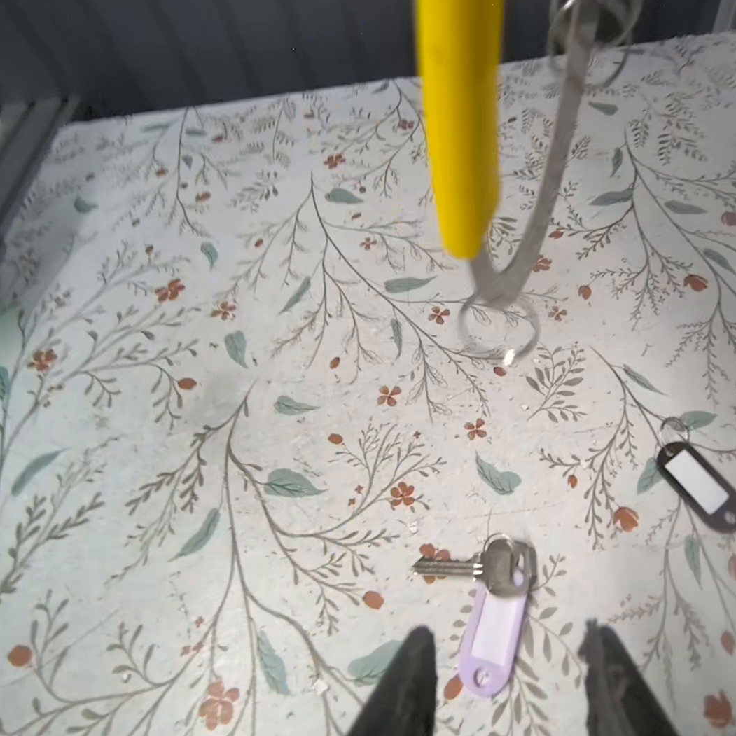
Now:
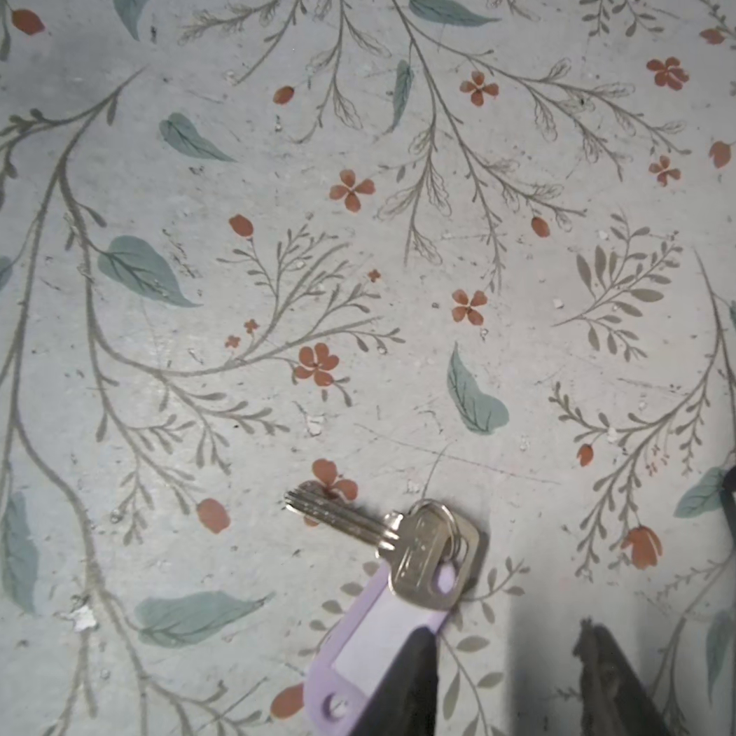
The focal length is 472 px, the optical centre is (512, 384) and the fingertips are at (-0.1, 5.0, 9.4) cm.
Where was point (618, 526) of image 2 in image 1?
[607, 513]
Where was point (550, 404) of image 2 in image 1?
[542, 462]
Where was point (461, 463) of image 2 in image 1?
[503, 515]
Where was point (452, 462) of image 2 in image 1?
[498, 516]
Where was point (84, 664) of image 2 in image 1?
[328, 712]
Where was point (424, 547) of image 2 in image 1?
[499, 566]
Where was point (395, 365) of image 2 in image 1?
[446, 477]
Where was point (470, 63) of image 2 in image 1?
[429, 304]
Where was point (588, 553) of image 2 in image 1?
[595, 534]
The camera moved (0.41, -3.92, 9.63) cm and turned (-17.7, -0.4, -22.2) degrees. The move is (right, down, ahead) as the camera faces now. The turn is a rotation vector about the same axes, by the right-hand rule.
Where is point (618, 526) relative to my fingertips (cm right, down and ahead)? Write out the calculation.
In image 1: (607, 513)
Lens distortion: small
Without the rotation = (607, 513) rotated by (17.7, 0.4, 22.2) degrees = (580, 393)
Parallax in y = 393 − 526 = -133 px
Pixels from centre = 393 − 384 = 9 px
Depth = (focal length × move down − pixels from centre × move ahead) ÷ parallax = (472 × (-3.92) − 9 × 9.63) ÷ (-133) = (-1850.24 − 86.67) ÷ (-133) = -1936.91 ÷ (-133) = 14.6 cm
Right of the camera ≈ 3.3 cm
Down from the camera ≈ 4.1 cm
From the fingertips = (right, down, depth) − fingertips = (3.3, 4.1, 14.6) − (-0.1, 5.0, 9.4) = (3.4, -0.9, 5.2) cm
Would closing now pinch that exact spot? no
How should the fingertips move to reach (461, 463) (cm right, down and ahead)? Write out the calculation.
In image 1: (503, 515)
Lens distortion: small, but non-square pixels can throw off triangulation
Depth by eye ≈ 14.1 cm
Right of the camera ≈ -1.5 cm
Down from the camera ≈ 2.2 cm
From the fingertips = (right, down, depth) − fingertips = (-1.5, 2.2, 14.1) − (-0.1, 5.0, 9.4) = (-1.4, -2.8, 4.7) cm
Would closing now pinch that exact spot? no
